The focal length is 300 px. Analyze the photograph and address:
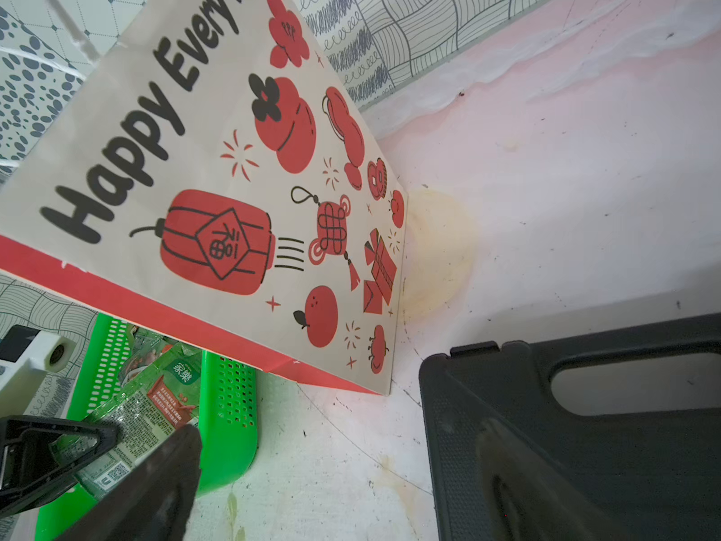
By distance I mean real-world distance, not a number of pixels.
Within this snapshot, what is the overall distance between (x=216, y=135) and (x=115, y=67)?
1.68 inches

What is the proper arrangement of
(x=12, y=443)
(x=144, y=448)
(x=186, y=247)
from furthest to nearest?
(x=144, y=448), (x=12, y=443), (x=186, y=247)

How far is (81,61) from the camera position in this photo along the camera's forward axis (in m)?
0.42

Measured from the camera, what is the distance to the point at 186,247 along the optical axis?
0.13 metres

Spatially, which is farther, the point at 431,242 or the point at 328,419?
the point at 431,242

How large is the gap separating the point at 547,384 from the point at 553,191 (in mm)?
172

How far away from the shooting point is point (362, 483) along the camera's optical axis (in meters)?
0.26

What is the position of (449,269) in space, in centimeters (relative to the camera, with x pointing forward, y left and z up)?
(29.7, -8.4, 0.1)

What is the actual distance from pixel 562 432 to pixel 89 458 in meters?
0.34

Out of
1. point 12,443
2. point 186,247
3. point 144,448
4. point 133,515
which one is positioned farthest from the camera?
point 144,448

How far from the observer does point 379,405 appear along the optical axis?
27.6 centimetres

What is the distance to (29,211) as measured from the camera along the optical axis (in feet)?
0.28

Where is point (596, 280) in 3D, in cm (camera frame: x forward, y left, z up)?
(23.9, -17.2, -0.6)

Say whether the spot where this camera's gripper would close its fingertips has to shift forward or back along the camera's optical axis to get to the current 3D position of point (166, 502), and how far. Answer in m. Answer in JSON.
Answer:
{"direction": "back", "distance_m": 0.020}

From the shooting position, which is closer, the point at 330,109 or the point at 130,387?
the point at 330,109

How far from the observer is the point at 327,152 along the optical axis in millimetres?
217

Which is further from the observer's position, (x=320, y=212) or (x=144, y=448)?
(x=144, y=448)

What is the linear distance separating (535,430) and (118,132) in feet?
0.75

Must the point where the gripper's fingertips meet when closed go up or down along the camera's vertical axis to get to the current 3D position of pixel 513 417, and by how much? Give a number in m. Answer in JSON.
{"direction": "down", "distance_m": 0.025}

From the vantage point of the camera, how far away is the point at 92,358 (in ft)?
1.29

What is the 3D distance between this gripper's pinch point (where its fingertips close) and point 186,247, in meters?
0.10

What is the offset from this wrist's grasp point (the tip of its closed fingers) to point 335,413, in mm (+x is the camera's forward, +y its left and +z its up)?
(196, 17, -78)

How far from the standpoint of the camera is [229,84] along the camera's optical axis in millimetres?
146

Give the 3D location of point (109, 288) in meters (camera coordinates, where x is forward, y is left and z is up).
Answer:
(0.111, 0.099, -0.007)

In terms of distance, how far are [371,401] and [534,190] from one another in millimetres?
233

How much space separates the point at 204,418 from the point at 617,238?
346 mm

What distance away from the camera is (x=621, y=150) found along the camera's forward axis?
26.8cm
